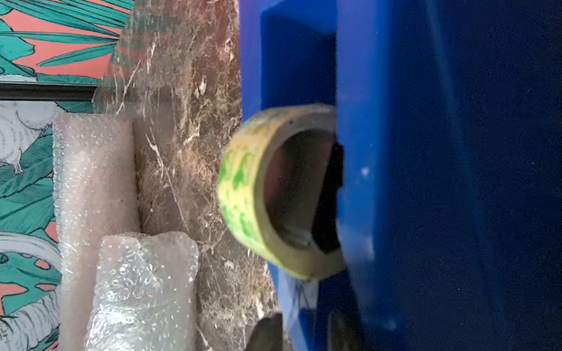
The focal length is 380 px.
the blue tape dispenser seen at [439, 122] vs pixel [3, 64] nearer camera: the blue tape dispenser seen at [439, 122]
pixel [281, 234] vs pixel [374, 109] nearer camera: pixel [374, 109]
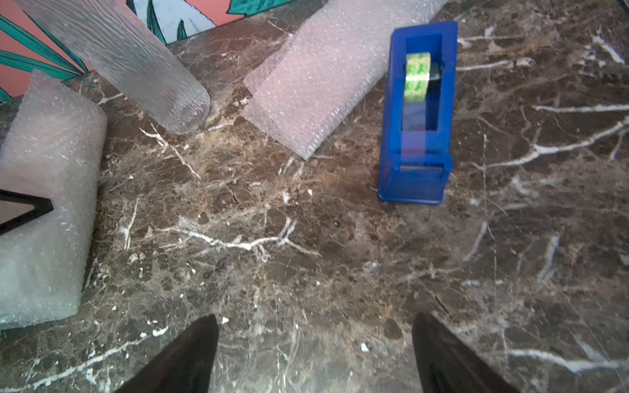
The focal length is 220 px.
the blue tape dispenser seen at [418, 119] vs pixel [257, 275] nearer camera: the blue tape dispenser seen at [418, 119]
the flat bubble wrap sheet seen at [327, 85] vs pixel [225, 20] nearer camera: the flat bubble wrap sheet seen at [327, 85]
